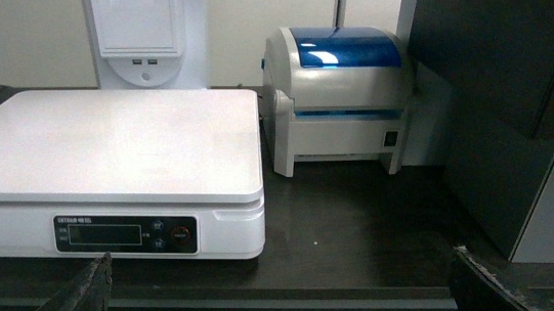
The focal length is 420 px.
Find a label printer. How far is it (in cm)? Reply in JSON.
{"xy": [337, 84], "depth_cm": 49.5}
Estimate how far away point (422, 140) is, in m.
0.55
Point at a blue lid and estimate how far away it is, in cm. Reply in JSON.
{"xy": [350, 53], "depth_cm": 50.0}
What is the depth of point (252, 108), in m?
0.54
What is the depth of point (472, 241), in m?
0.44
